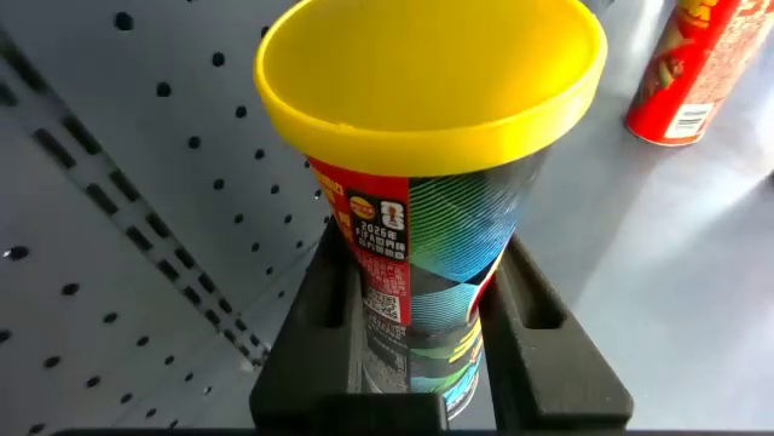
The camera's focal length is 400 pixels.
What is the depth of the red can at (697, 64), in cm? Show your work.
Actual size ≈ 6.7 cm
Edges: (658, 44), (735, 83)
Size in the image = √((735 - 658)² + (83 - 44)²) = 86 px
Distance = focal length × actual size / size in the image = 400 × 6.7 / 86 = 31.2 cm
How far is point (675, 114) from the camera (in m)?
0.34
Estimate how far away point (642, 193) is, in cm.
33.9
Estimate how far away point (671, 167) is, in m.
0.36
